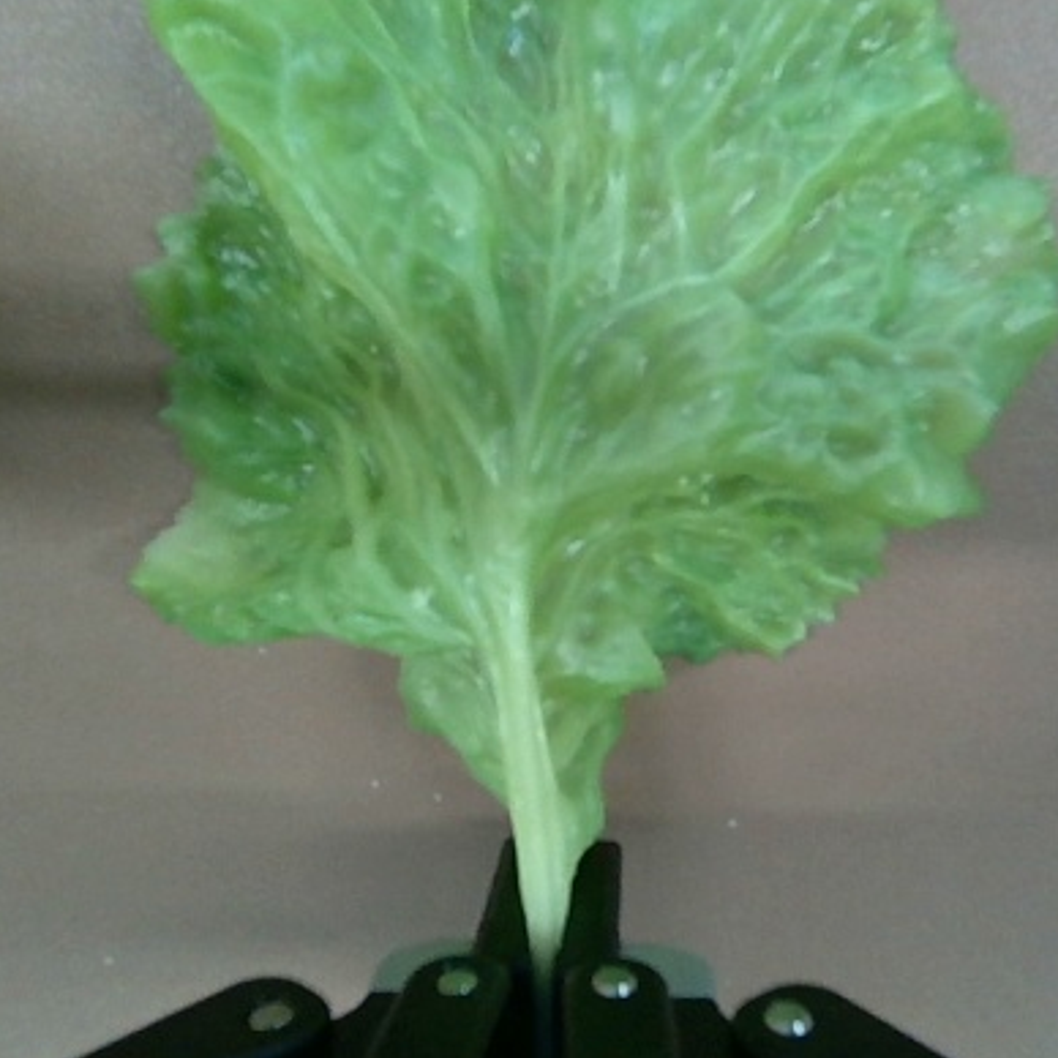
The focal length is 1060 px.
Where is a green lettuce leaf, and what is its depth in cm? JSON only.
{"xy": [609, 279], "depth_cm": 12.4}
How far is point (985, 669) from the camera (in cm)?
15.7
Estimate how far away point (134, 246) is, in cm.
13.8
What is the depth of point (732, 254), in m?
0.125
